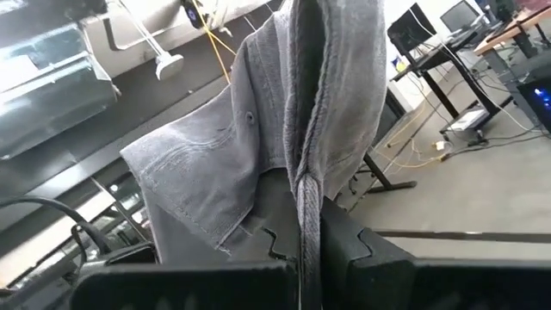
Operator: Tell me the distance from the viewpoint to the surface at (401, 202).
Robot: 2843 mm
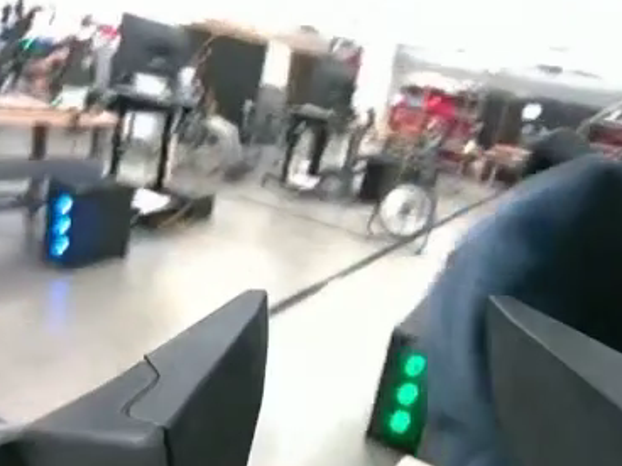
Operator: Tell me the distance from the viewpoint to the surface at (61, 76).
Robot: 3568 mm
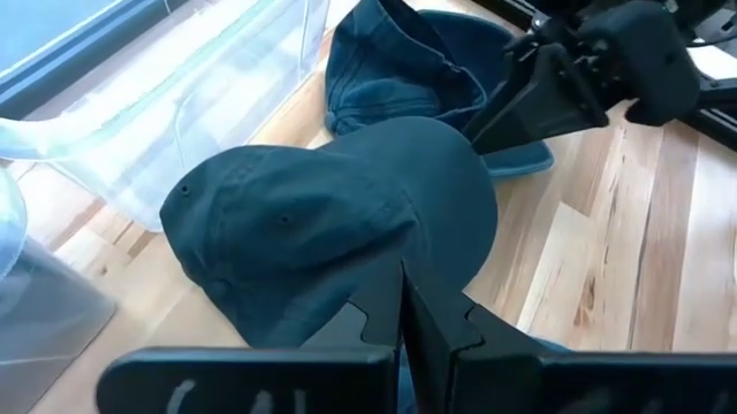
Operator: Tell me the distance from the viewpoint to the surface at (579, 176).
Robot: 374 mm
